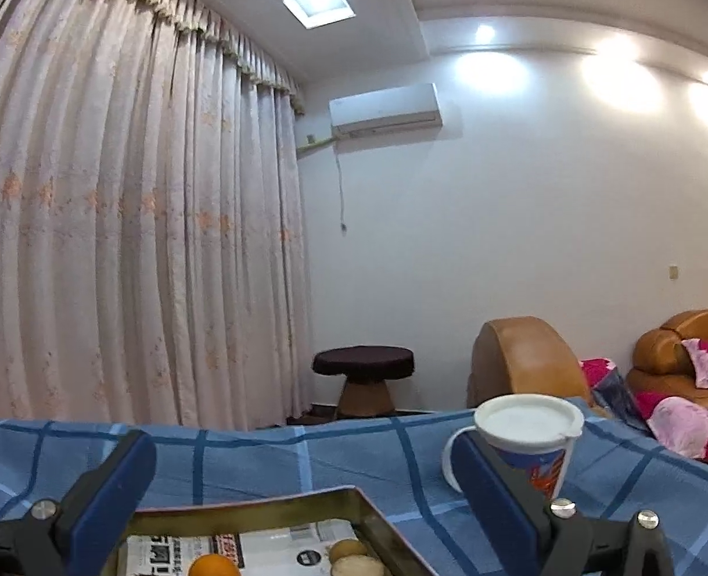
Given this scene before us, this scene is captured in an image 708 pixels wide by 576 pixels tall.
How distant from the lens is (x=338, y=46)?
7.374 ft

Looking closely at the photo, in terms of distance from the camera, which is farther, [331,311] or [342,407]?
[331,311]

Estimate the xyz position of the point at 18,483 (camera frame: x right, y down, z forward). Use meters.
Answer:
(-0.359, 0.203, 0.208)

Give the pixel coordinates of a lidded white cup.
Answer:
[528,439]

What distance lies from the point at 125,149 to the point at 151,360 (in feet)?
2.954

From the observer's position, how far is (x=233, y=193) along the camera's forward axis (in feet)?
6.200

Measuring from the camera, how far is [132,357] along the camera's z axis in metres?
1.198

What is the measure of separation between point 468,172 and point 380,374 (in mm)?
1512

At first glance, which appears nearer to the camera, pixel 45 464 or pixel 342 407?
pixel 45 464

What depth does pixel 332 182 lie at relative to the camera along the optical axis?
2655 mm

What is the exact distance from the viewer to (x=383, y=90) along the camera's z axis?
2.364m

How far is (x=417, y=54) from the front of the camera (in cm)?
233.0

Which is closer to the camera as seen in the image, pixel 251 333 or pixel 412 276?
pixel 251 333

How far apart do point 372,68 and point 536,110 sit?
1327 mm

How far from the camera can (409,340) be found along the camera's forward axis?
8.230 feet

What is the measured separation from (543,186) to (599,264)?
2.147 ft

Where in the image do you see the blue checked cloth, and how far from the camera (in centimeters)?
[254,463], 30.0 centimeters

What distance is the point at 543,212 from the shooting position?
2.178 metres

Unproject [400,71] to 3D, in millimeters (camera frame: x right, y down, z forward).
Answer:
(429, -1735, 2463)
